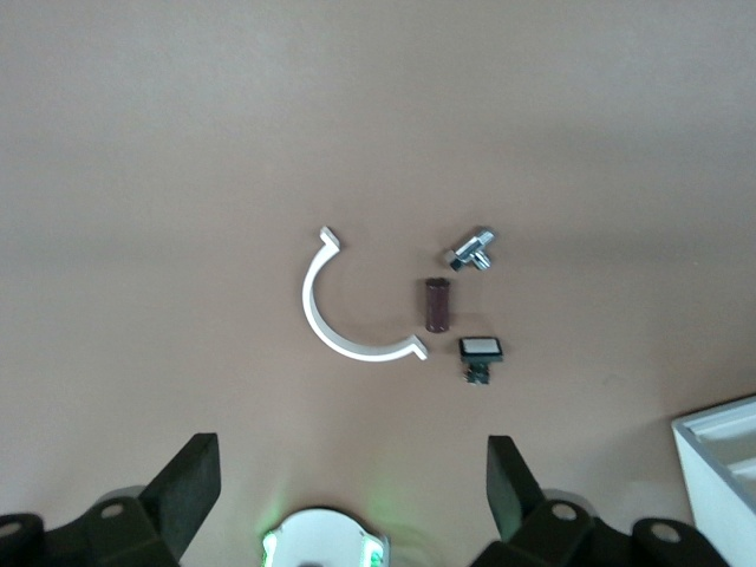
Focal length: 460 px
To line the gripper up with the small silver metal fitting, it needs to move 4.3 inches to the right.
Counting only the direction the gripper points, the white clamp is ahead of the jaw tips by 16.1 inches.
Judging by eye, the small silver metal fitting is 20.4 inches from the camera.
